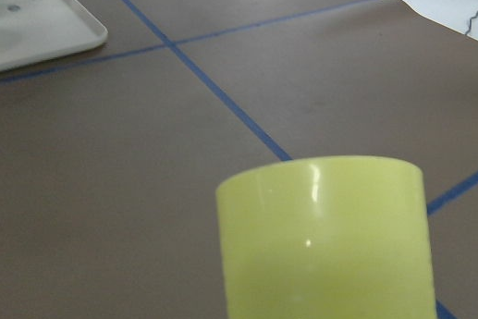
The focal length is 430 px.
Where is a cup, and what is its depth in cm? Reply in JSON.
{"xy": [325, 238], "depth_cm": 11.9}
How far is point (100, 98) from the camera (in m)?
0.47
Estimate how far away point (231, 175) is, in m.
0.38
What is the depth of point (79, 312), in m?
0.27
